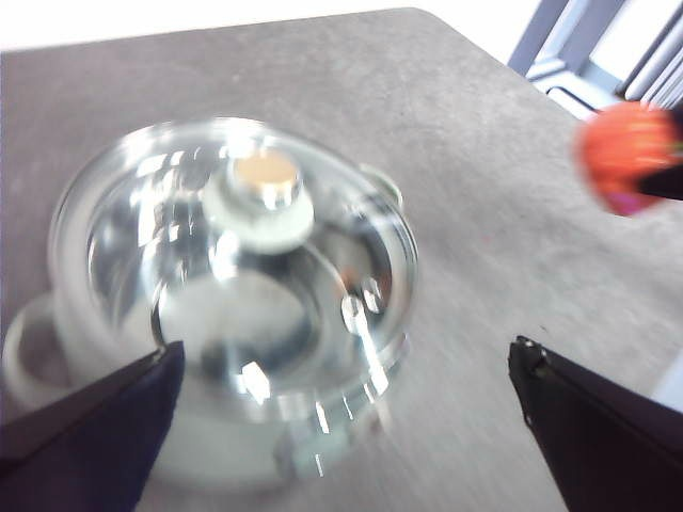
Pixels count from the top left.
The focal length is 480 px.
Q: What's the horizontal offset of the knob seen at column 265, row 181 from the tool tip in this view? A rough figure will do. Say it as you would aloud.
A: left fifty-one millimetres
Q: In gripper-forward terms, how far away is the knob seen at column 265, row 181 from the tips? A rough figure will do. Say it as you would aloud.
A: one hundred seventy-four millimetres
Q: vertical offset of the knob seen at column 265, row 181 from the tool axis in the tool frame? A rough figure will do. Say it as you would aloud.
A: up twelve millimetres
